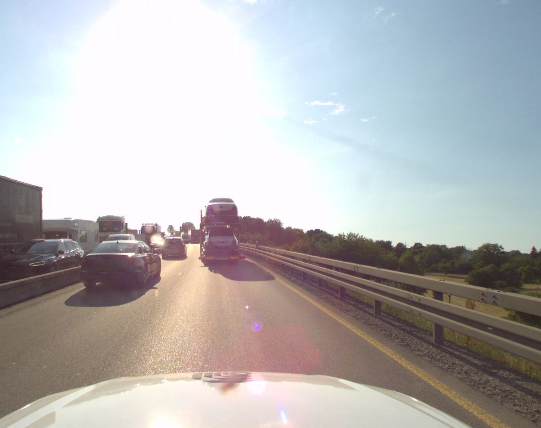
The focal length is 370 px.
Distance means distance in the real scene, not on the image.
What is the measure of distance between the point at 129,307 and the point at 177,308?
1146 millimetres

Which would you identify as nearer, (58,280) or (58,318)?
(58,318)

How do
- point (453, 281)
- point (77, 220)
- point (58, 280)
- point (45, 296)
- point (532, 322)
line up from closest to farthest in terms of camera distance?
point (453, 281), point (45, 296), point (58, 280), point (77, 220), point (532, 322)

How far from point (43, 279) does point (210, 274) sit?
21.5ft

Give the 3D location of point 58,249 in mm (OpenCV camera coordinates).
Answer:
(-8228, 1359, 13014)

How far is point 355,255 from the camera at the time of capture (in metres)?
77.2

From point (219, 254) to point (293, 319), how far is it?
15.0m

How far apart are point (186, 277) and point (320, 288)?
17.3 ft

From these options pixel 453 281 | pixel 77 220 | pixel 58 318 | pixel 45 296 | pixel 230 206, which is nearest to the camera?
pixel 453 281

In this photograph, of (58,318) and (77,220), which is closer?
(58,318)

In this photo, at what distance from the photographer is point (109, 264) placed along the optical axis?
364 inches

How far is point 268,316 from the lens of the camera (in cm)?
692

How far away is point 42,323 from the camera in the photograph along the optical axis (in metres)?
5.82

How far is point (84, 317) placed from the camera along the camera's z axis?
6354mm

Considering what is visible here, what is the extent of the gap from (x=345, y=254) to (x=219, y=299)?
70.8 meters

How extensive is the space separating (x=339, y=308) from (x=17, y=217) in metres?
13.8

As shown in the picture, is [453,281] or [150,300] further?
[150,300]

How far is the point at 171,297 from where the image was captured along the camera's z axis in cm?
892

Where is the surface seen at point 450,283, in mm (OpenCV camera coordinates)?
(2324, 929, 5268)

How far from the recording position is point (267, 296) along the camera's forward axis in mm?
9174

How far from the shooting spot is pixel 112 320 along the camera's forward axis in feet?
20.6

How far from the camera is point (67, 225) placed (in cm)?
2023

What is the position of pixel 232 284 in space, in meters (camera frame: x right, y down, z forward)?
(-1.30, 2.23, 11.63)
